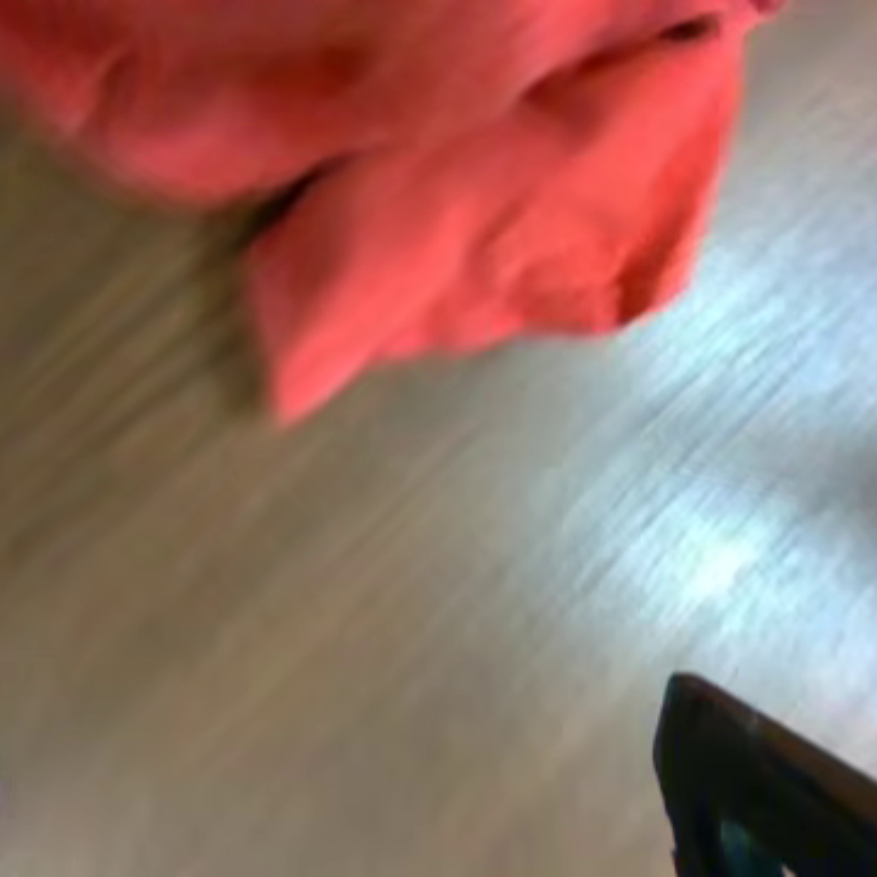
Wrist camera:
Measured left/right from the fingertips, the red cloth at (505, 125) sits 0.048 metres right.
Only counting the approach direction, the red cloth is forward of the fingertip plane by 0.160 metres.
